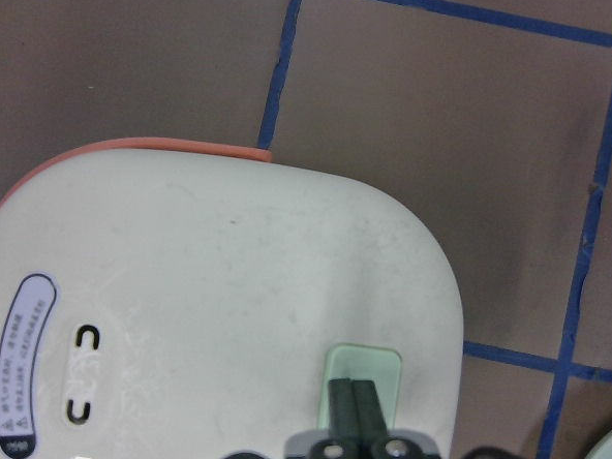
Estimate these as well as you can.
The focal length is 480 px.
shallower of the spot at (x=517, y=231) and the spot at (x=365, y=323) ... the spot at (x=365, y=323)
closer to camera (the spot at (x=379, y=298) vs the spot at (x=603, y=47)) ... the spot at (x=379, y=298)
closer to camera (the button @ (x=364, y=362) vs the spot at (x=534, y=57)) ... the button @ (x=364, y=362)
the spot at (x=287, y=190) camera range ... 16.9 cm
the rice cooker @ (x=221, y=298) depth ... 16.3 cm
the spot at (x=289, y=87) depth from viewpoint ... 35.4 cm
